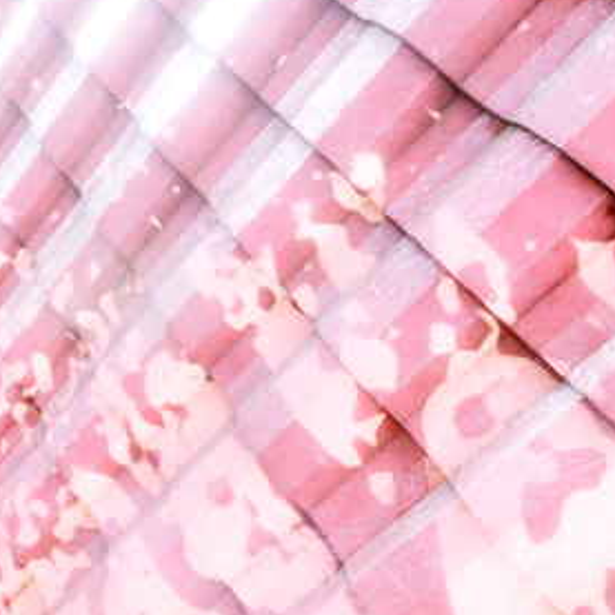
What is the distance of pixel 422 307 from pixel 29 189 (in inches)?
84.1

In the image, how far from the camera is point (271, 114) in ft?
9.31

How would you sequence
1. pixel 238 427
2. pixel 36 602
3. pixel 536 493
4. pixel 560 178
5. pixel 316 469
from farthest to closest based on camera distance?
pixel 36 602 → pixel 238 427 → pixel 316 469 → pixel 560 178 → pixel 536 493

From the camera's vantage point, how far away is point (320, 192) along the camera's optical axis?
254cm

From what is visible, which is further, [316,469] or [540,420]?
[316,469]

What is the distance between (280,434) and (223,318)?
1.70ft

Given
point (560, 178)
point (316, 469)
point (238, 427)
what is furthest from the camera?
point (238, 427)

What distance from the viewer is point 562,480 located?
192 centimetres

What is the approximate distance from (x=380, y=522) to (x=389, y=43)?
5.02 feet

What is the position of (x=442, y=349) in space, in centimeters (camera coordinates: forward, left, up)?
(219, -37, -14)

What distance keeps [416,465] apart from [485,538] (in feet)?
1.03

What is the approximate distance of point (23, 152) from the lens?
3.52 meters

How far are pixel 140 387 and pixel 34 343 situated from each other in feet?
2.45

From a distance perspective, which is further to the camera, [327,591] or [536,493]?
[327,591]

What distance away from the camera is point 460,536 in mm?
2019

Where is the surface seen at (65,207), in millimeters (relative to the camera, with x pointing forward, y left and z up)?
(3357, 1171, 474)

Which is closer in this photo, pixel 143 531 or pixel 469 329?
pixel 469 329

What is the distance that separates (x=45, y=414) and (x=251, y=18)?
184 cm

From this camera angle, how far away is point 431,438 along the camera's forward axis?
219 cm

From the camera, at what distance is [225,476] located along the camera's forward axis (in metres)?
2.43

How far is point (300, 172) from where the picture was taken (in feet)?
8.46

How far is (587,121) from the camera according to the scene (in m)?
2.13

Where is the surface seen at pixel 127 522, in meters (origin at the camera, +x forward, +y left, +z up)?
(2.69, 0.72, -0.87)
